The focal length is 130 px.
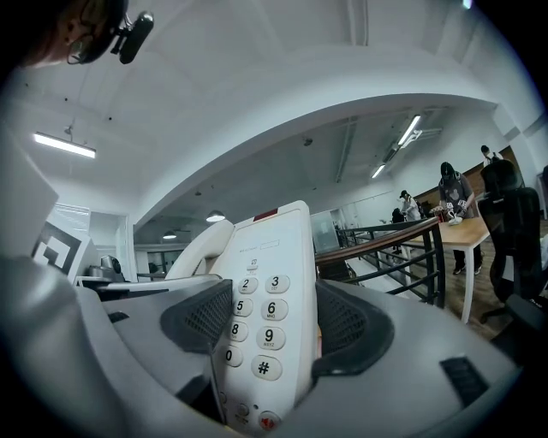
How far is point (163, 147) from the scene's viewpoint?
77.89 inches

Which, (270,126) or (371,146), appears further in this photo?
(371,146)

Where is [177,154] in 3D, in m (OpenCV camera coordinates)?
(-1.537, -1.009, 1.696)

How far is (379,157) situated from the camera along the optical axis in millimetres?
4024

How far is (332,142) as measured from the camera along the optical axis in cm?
313.3

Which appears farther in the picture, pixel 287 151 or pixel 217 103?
pixel 287 151

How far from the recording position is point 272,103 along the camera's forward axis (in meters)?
1.13

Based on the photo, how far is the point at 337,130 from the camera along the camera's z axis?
2711 millimetres

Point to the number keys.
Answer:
(270, 338)

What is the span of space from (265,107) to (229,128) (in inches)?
18.65

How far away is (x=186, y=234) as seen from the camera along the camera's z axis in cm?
539.5

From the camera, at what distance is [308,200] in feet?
20.71

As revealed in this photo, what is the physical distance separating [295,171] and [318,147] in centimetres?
112.2

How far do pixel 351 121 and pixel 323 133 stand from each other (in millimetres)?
726

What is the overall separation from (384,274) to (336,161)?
4307 millimetres

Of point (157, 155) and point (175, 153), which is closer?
point (175, 153)

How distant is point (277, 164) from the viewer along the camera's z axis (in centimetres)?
362.5

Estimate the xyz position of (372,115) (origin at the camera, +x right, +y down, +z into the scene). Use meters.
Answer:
(2.436, -2.464, 2.199)
